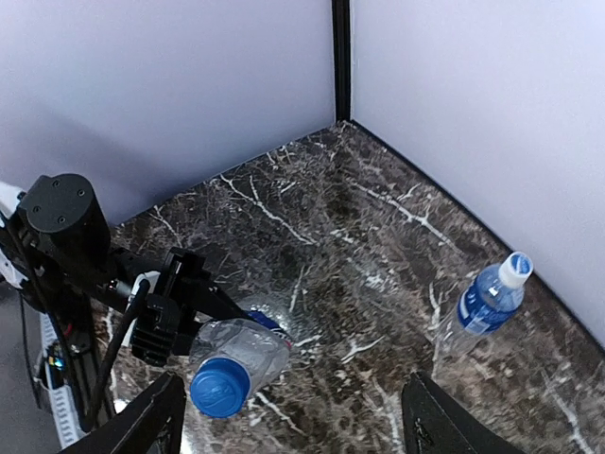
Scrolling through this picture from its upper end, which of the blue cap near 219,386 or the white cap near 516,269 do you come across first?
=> the white cap
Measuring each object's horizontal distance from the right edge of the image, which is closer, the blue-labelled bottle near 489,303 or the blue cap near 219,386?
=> the blue-labelled bottle
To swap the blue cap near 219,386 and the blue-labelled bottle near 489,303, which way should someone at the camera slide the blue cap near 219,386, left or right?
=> right
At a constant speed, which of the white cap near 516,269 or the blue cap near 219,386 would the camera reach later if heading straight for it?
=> the white cap
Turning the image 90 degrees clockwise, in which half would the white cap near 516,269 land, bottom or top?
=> bottom
